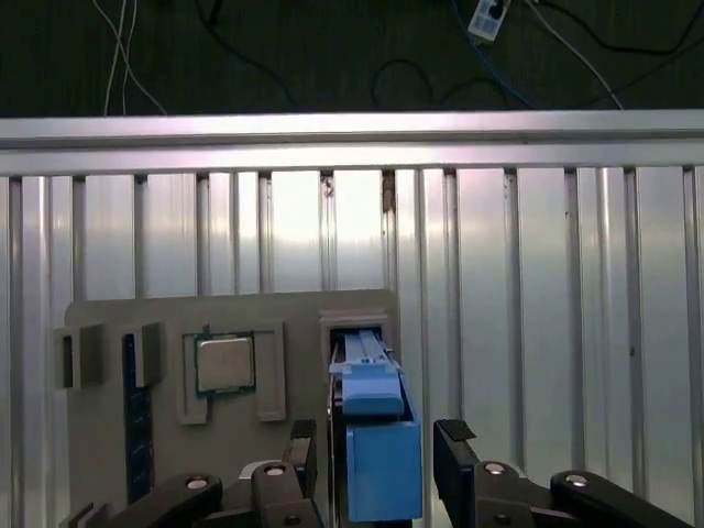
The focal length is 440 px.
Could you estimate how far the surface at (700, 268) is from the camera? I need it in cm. It's about 28.5 centimeters away.
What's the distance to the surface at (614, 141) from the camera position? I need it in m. 0.287 meters from the camera.
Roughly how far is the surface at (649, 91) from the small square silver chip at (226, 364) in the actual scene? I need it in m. Close to 1.363 meters.
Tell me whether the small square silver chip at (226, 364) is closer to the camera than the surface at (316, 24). Yep
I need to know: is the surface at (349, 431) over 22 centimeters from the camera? Nope
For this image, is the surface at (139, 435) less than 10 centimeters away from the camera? Nope
